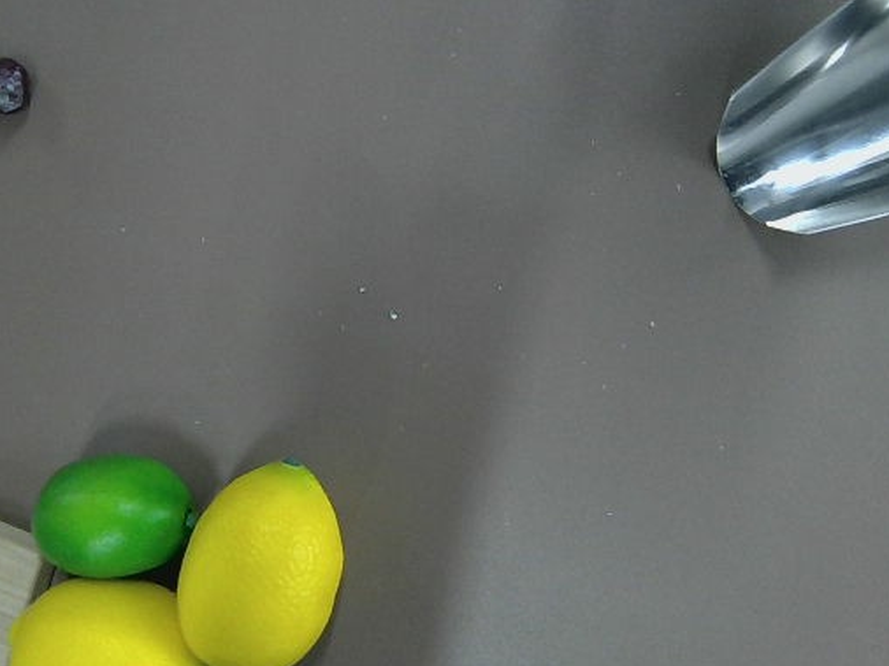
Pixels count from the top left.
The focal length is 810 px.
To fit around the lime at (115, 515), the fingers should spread 6.7 centimetres.
